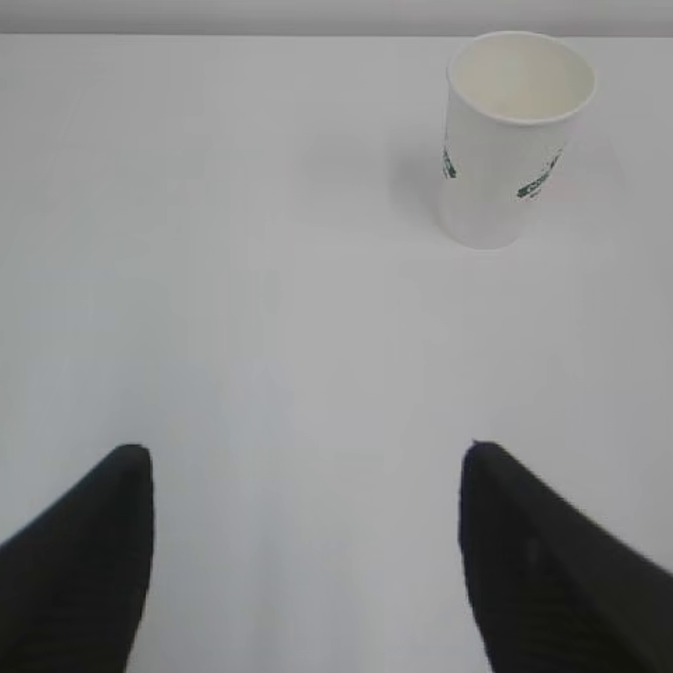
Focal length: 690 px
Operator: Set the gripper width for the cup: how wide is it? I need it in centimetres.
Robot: 7.2 cm
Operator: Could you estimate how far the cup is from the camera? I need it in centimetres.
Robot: 43.9 cm
